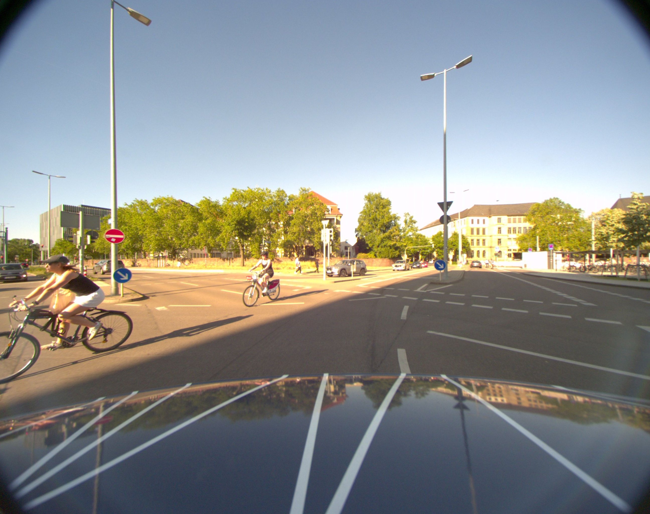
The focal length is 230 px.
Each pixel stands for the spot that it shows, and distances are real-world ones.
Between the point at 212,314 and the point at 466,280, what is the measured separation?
16.0 m

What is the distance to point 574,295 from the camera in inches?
377

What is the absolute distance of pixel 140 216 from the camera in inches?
2193

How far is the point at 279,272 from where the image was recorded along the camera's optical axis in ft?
85.2

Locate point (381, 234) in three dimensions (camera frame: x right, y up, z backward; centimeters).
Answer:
(1690, 772, -6981)

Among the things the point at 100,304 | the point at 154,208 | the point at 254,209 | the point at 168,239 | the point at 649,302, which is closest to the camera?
the point at 100,304

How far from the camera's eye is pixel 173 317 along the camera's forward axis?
6608 mm

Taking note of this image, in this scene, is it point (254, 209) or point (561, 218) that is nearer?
point (254, 209)

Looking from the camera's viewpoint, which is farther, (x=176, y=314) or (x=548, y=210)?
(x=548, y=210)

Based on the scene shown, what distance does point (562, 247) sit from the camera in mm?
67461

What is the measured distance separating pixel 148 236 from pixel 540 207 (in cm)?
11421

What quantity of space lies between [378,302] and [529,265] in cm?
4375

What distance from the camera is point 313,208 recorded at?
5089 centimetres

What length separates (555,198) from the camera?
71.2 metres

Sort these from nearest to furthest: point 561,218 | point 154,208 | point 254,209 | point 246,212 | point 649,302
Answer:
1. point 649,302
2. point 246,212
3. point 254,209
4. point 154,208
5. point 561,218

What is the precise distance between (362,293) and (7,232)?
217 ft

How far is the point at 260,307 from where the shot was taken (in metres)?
7.51

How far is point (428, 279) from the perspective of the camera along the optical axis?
17.0 meters

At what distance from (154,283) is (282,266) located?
21151 mm

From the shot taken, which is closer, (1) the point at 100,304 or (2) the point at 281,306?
(1) the point at 100,304

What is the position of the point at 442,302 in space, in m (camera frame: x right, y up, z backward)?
(4.04, -1.50, -7.90)

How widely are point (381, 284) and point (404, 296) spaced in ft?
16.0

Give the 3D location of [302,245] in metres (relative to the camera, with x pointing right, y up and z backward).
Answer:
(-5.97, 3.66, -57.68)
